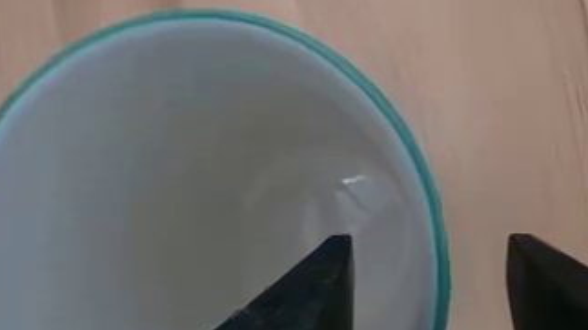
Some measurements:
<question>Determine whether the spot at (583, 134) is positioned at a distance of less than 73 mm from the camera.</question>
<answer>Nope.</answer>
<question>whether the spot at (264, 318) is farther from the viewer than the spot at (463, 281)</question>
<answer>Nope.</answer>
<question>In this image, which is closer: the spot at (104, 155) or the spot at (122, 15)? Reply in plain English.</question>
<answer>Should be the spot at (104, 155).</answer>
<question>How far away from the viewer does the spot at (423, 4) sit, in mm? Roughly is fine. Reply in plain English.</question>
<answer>Around 194 mm.</answer>
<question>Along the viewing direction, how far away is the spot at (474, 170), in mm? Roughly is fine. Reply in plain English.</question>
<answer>Roughly 186 mm from the viewpoint.</answer>
